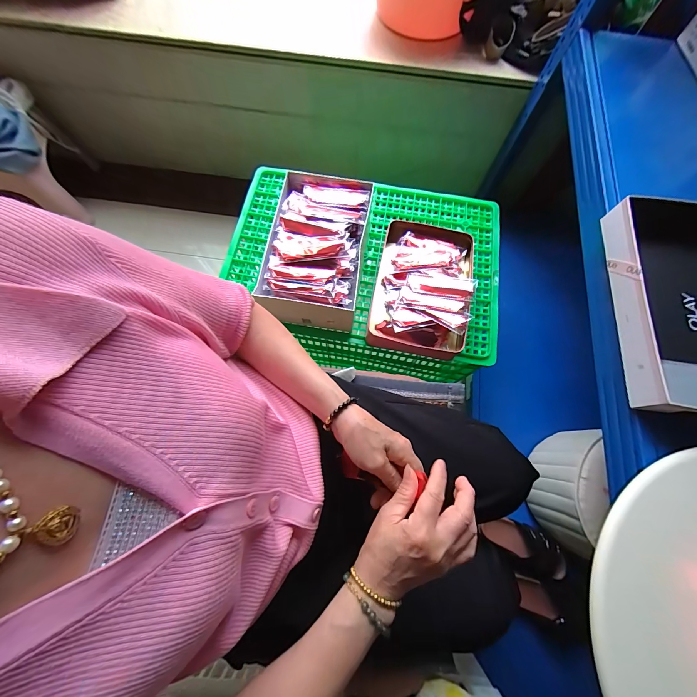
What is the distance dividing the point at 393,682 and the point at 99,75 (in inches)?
71.59

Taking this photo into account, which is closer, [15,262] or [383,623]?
[15,262]

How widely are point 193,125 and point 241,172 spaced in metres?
0.223

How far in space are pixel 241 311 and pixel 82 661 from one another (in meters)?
0.286

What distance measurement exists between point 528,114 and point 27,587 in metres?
1.216

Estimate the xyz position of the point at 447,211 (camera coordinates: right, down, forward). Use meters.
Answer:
(0.258, -0.358, 0.789)

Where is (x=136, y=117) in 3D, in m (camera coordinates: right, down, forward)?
(-0.816, -0.891, 1.163)

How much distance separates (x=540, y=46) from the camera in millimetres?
776

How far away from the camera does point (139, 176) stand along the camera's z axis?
1.380 m

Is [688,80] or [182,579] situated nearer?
[182,579]

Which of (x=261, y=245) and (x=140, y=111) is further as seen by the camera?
(x=140, y=111)

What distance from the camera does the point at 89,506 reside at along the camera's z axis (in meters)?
0.172

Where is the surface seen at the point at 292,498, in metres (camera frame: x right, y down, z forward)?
(-0.056, 0.150, 0.301)

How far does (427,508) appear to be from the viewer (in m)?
0.281

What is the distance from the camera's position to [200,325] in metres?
0.270

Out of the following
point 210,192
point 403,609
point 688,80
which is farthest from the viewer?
point 210,192

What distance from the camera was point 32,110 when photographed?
3.492 feet

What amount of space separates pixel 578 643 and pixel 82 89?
2.264m

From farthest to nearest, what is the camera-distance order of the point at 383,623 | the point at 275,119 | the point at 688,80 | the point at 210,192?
the point at 210,192
the point at 275,119
the point at 688,80
the point at 383,623

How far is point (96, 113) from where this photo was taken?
1.181m

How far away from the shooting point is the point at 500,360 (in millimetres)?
1029

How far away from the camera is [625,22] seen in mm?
733

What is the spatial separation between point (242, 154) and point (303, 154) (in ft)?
0.845
